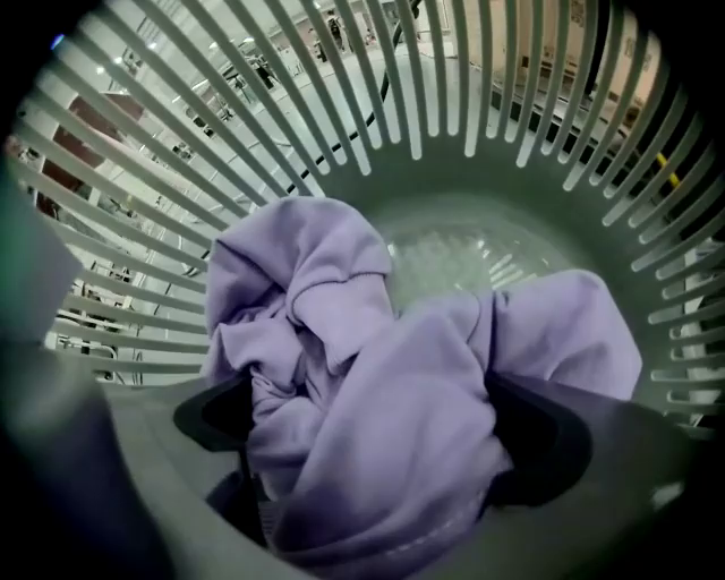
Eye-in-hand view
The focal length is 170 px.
Q: I want to know how far point <326, 391> is from the camera. Measure in m.
A: Approximately 0.085 m.
Q: What's the 3D distance point <250, 297> to point <326, 391>? Measure in m.
A: Approximately 0.077 m.
Q: camera to point <275, 255> distance pls
Measure in m.
A: Approximately 0.105 m.
Q: What depth does the camera see point <247, 347> at? Measure in m.
A: Approximately 0.084 m.
